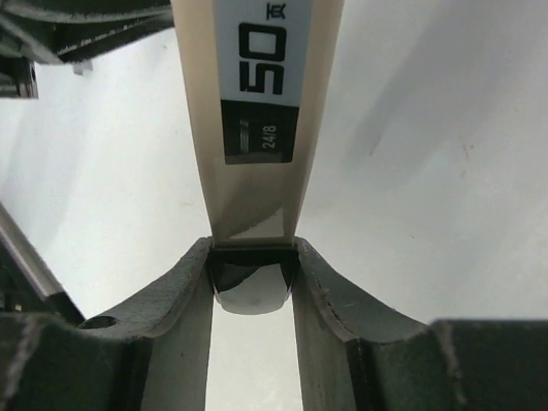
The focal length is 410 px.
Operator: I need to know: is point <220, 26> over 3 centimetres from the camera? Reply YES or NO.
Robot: YES
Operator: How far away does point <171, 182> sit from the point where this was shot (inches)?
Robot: Maybe 10.2 inches.
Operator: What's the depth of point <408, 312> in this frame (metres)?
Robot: I'd estimate 0.188 metres.
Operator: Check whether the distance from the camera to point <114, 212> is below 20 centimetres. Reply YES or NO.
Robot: NO
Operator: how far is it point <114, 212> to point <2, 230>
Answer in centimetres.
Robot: Somewhere around 16.4 centimetres.
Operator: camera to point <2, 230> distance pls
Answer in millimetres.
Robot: Estimated at 369 millimetres.
